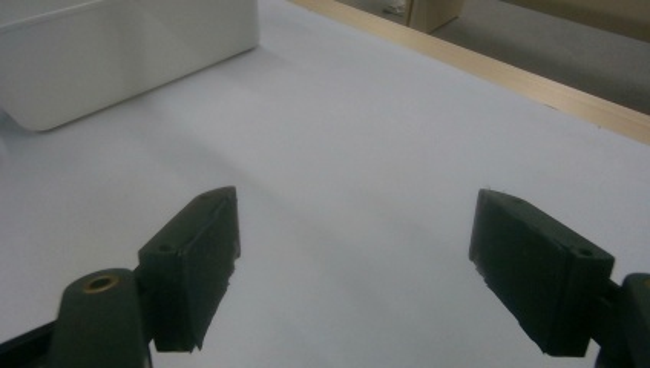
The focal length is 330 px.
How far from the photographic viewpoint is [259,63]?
39.4 cm

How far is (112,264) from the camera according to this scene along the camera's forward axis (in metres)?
0.222

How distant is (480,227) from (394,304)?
128mm

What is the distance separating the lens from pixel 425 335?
0.631 ft

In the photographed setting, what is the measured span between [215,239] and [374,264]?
0.159m

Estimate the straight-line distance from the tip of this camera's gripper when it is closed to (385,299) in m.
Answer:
0.118

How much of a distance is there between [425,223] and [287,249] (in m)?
0.102

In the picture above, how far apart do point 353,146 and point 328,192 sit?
0.058 m

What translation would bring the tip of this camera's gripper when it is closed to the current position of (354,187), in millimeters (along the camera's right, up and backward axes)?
(15, 3, -154)

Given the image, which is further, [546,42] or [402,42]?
[546,42]

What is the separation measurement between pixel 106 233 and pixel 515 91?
43.7cm

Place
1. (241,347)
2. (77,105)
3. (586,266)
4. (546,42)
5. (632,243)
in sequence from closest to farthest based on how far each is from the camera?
(586,266) → (241,347) → (632,243) → (77,105) → (546,42)

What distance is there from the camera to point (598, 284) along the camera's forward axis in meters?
0.065

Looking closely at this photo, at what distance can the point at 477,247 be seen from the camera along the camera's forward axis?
0.309ft

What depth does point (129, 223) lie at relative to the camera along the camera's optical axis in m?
0.244

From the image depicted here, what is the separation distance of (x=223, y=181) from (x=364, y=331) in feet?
0.516

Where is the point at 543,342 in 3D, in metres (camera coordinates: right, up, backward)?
(0.047, -0.034, -0.072)

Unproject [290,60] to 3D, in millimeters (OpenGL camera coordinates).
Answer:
(-41, 147, -398)

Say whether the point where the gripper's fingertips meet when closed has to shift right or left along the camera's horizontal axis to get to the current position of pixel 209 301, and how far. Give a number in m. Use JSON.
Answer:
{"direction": "left", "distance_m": 0.035}

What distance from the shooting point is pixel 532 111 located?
332 millimetres

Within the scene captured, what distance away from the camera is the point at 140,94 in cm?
34.7

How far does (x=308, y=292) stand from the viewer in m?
0.210

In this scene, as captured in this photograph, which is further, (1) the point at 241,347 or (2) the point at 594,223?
(2) the point at 594,223

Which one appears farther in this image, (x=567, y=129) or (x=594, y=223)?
(x=567, y=129)

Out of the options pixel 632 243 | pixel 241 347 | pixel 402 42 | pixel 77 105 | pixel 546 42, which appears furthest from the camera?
pixel 546 42

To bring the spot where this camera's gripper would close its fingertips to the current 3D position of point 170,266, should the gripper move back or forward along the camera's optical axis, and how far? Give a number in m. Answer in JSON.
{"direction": "back", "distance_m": 0.047}

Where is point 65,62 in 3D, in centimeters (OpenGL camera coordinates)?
(-22.4, 10.5, -28.5)
